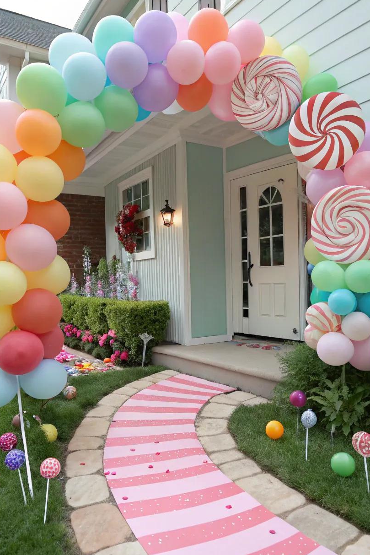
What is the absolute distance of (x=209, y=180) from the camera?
17.8ft

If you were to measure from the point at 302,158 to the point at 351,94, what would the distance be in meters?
0.88

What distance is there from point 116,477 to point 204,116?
3.88 m

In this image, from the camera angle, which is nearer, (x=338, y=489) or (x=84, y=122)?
(x=338, y=489)

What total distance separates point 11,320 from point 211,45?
2290mm

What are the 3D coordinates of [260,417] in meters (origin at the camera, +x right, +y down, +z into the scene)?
(0.56, 1.04, 3.03)

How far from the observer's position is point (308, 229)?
15.0 feet

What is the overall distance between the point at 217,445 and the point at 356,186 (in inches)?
73.4

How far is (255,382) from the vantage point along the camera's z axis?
3694 mm

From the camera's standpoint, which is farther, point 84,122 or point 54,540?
point 84,122

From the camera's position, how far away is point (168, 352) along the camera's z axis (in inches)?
191

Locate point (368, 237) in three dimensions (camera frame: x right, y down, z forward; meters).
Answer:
(1.08, -0.24, 2.38)

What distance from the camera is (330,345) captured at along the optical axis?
2478 millimetres

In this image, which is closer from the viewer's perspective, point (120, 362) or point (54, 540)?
point (54, 540)

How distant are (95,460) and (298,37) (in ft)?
12.1

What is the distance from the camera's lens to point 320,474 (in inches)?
85.1

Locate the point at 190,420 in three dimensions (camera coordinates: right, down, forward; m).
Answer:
(0.04, 1.11, 3.15)

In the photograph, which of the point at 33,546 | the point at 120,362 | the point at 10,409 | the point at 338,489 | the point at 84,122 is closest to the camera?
the point at 33,546

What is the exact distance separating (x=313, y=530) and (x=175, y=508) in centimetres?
65

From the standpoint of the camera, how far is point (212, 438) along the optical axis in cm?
280

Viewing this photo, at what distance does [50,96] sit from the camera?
234 centimetres

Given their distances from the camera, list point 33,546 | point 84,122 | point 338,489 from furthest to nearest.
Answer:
1. point 84,122
2. point 338,489
3. point 33,546

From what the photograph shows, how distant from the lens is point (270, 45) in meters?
3.14
